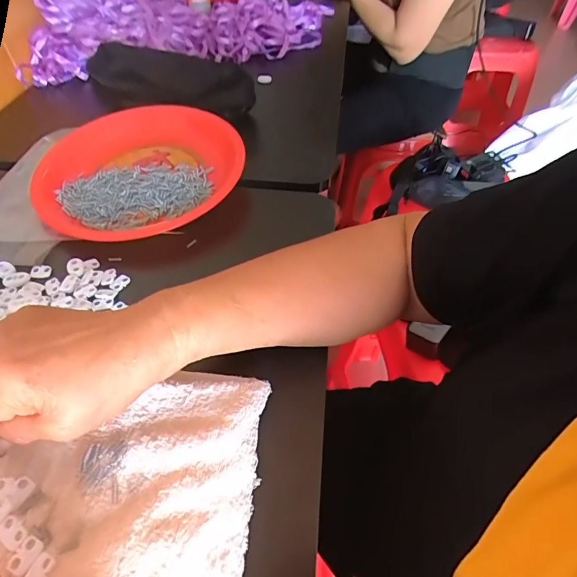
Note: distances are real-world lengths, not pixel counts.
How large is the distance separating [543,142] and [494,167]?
1.752ft

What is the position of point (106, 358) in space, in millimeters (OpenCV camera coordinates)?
(-98, 38, 219)

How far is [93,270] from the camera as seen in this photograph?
1.258ft

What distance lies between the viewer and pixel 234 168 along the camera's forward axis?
1.466 feet

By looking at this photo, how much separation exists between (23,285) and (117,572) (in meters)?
0.264

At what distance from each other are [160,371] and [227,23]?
2.353 feet

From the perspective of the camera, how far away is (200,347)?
10.07 inches

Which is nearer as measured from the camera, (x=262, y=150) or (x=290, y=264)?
(x=290, y=264)

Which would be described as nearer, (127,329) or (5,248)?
(127,329)

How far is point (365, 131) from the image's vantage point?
1.100m

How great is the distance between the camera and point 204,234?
0.496 meters

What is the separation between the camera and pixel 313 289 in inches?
11.47

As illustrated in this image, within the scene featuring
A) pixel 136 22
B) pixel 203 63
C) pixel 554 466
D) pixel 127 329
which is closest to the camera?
pixel 554 466

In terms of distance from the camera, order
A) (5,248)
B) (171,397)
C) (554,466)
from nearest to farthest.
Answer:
(554,466), (171,397), (5,248)

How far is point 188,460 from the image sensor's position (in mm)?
252

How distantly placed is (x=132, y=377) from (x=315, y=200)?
1.029 feet

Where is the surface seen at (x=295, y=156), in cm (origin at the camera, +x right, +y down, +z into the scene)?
(1.2, -21.4, 65.7)

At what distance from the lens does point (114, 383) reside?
0.722 ft

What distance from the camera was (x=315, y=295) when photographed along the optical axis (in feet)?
0.950

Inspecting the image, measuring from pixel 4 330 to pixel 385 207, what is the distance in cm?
80.9

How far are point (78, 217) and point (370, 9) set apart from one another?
0.744m

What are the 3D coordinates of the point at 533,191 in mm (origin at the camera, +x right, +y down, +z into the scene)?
(157, -62, 259)
